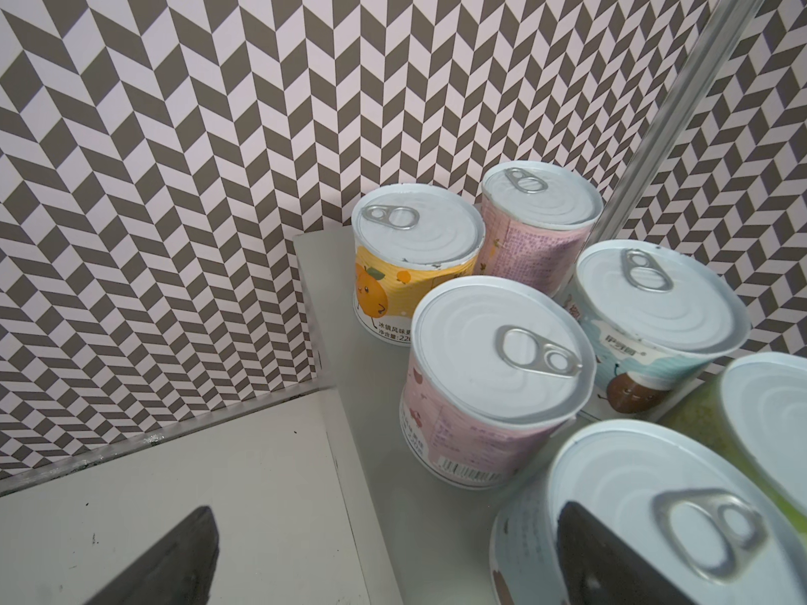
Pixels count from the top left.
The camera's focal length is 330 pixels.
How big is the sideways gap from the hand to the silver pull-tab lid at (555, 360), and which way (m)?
0.07 m right, roughly.

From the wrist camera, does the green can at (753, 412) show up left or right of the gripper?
That's right.

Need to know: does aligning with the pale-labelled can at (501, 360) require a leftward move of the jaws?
No.

